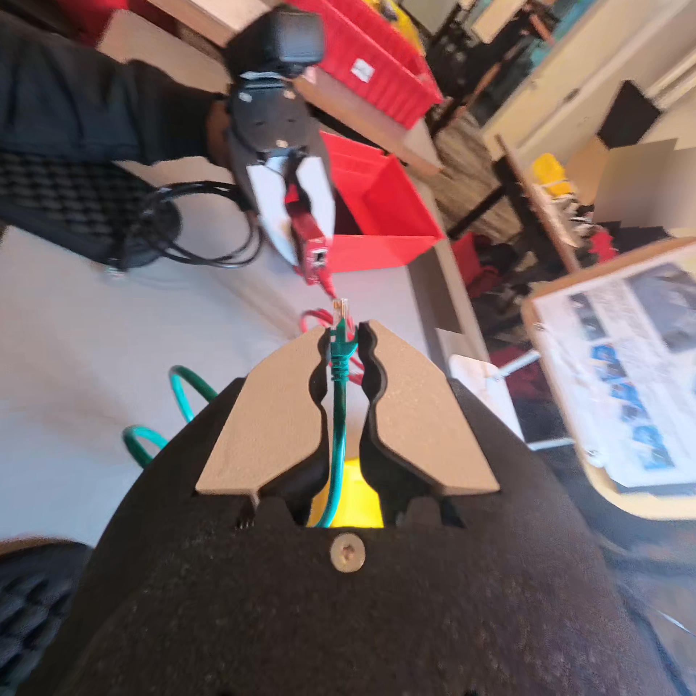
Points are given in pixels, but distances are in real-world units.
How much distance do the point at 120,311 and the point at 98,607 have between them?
0.330m

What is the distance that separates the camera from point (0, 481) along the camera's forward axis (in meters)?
0.212

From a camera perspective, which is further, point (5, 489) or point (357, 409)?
point (357, 409)

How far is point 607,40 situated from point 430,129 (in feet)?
9.707

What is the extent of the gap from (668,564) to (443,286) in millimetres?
1797

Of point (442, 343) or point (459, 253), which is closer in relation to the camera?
point (442, 343)

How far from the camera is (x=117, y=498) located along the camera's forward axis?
241 mm

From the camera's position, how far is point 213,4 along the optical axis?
54.8 cm

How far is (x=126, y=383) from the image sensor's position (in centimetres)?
27.8

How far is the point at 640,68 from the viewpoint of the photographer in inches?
138.70

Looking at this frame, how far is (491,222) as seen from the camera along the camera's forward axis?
3413 millimetres

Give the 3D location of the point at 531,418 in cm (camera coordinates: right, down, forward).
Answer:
(125.3, 48.5, 199.7)

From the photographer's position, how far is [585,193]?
169.5 cm

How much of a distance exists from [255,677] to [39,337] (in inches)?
13.56

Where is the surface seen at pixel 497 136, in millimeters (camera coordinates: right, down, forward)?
(1013, -1435, 1978)

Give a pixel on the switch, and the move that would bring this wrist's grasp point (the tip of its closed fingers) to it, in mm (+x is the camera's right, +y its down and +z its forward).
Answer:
[310,244], offset (-34, -87, 127)

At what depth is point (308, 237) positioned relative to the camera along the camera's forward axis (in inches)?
10.56

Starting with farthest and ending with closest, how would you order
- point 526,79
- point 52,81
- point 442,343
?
point 526,79
point 442,343
point 52,81

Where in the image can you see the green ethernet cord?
(339, 380)
